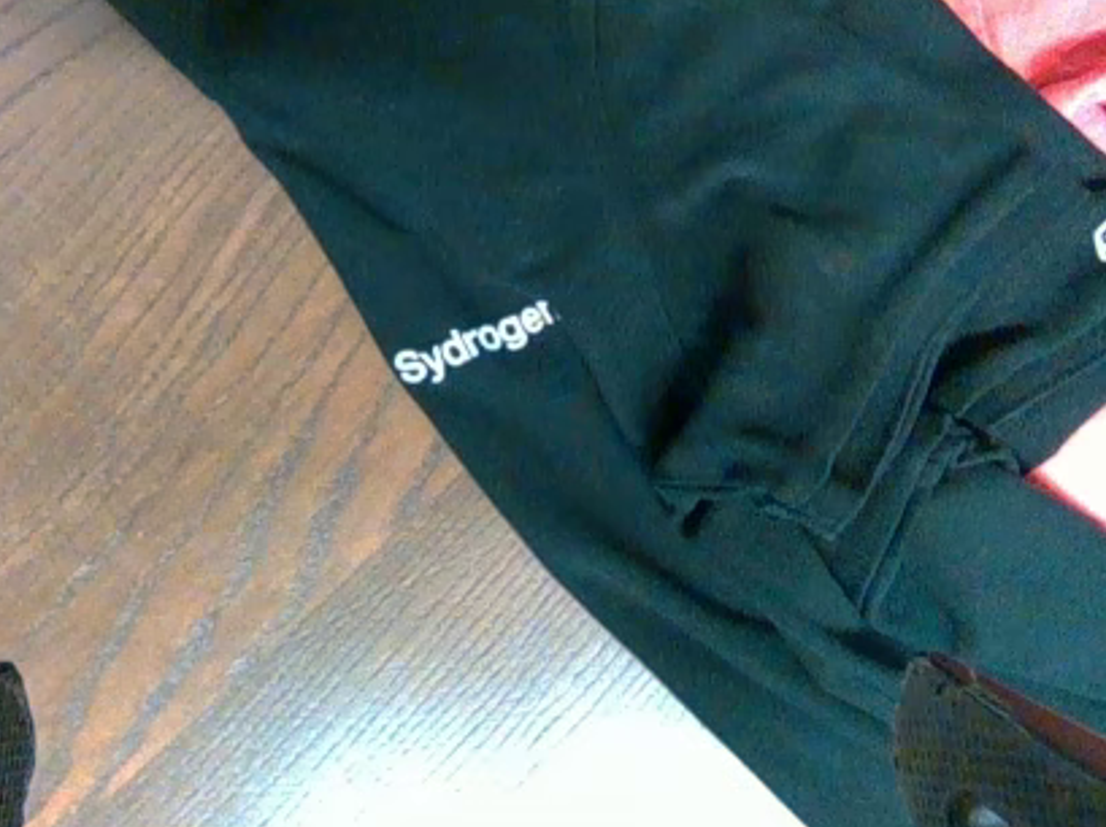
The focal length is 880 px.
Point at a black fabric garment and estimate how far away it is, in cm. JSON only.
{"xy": [766, 279], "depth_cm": 29.0}
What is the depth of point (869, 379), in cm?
28.6
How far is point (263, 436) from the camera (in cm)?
30.9
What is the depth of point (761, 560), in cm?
29.5
